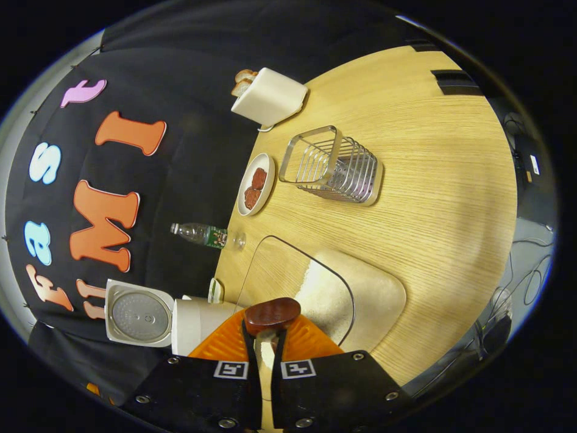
At what distance from the camera does the rice cooker appear? Roughly is fine. Tell me briefly.
Somewhere near 0.25m.

i need the depth for point <221, 268>
Roughly is fine. Tell me briefly.
Estimated at 0.71m.

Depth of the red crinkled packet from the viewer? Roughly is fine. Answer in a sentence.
This image doesn't seem to have a red crinkled packet in it.

Identify the one closer to the camera: point <220, 335> or point <236, 89>. Answer in a sentence.
Point <220, 335> is nearer the lens.

